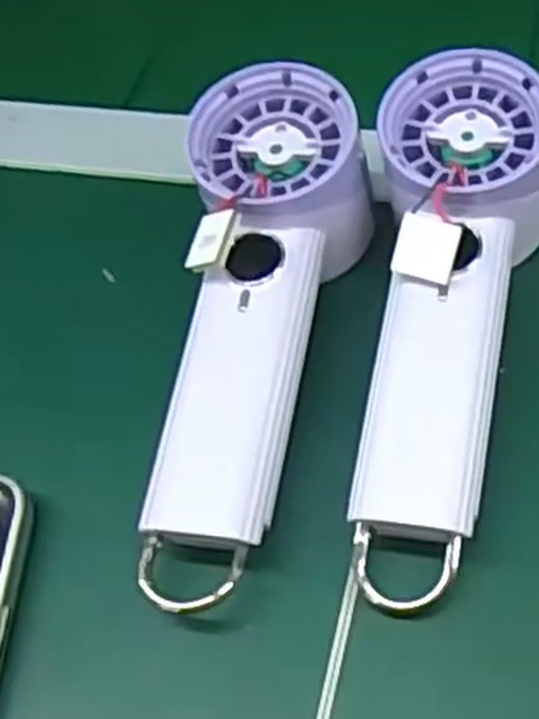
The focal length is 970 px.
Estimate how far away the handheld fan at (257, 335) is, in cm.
34.3
